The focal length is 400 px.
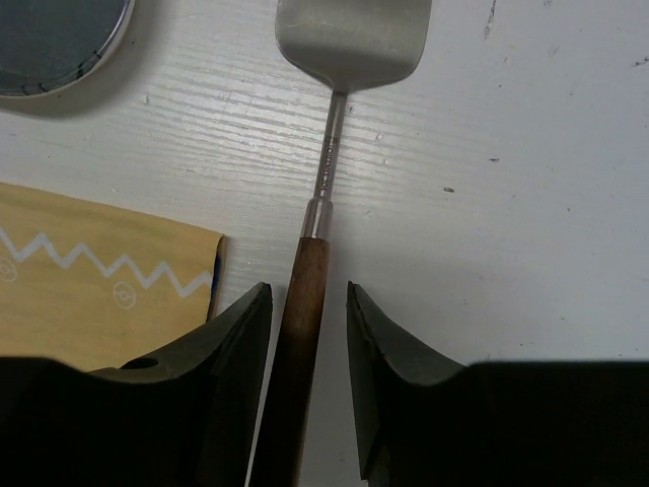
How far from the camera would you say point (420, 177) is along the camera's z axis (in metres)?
0.161

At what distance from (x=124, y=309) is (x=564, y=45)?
0.678 ft

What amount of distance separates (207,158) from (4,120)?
0.083 meters

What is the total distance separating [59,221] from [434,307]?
0.515 feet

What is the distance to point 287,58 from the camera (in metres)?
0.157

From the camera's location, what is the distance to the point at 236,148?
15.9 cm

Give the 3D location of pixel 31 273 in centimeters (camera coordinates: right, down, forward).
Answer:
(-12.0, 1.0, 16.0)

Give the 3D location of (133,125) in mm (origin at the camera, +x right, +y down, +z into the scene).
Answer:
(-77, -50, 159)

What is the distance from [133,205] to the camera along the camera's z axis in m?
0.161

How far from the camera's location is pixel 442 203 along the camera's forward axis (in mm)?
162

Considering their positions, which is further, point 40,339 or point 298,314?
point 40,339

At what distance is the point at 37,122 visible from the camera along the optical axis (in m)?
0.158

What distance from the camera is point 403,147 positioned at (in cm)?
16.0

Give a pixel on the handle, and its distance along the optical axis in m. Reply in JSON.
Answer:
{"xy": [308, 295], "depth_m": 0.128}

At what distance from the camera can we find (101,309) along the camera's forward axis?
0.530 feet

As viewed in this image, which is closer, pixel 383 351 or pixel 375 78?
pixel 383 351

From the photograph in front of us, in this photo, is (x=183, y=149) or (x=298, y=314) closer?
(x=298, y=314)

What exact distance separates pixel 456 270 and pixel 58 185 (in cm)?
16.7
